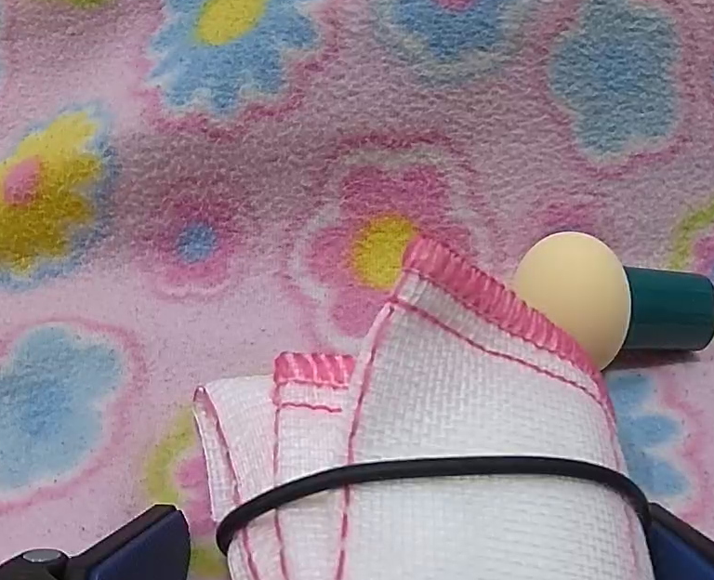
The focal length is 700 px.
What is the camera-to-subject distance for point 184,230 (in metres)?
0.207

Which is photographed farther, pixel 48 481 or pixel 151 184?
pixel 151 184

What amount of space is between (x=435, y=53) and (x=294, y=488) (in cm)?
14.6

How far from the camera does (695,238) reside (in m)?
0.204

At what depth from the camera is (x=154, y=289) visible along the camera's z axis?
0.657ft

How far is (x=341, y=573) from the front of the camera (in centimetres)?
8.6

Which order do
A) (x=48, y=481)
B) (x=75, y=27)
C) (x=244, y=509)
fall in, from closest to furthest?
(x=244, y=509) → (x=48, y=481) → (x=75, y=27)

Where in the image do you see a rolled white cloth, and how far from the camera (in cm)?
(456, 493), 9.7 cm

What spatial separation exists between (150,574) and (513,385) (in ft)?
0.241

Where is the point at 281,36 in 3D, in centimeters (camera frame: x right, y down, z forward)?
(-2.3, -7.6, 19.8)

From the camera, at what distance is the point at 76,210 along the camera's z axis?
0.198m

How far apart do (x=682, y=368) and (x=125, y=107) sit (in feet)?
0.597

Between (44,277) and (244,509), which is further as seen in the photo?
(44,277)

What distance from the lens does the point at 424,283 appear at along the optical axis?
10.8 centimetres

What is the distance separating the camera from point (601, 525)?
9.6 cm

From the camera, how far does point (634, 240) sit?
205 mm

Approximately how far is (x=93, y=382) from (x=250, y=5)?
0.122 meters

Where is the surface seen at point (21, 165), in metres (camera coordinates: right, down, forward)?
(-0.104, -0.040, 0.195)
